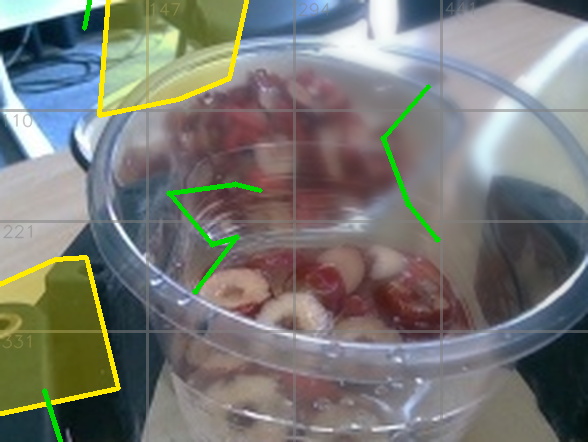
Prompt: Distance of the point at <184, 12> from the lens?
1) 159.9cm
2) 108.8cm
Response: 2) 108.8cm

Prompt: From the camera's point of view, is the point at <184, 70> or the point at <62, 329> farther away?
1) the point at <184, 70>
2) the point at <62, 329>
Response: 1) the point at <184, 70>

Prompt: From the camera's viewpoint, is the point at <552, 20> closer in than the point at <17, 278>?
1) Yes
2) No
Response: 2) No

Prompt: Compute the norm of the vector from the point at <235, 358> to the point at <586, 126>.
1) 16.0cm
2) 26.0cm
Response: 2) 26.0cm

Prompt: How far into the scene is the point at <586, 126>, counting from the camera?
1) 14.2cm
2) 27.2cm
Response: 2) 27.2cm

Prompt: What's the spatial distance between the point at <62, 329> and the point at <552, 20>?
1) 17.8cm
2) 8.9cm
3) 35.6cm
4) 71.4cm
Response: 4) 71.4cm

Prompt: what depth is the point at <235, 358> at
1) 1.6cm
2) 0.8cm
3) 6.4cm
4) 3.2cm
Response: 3) 6.4cm

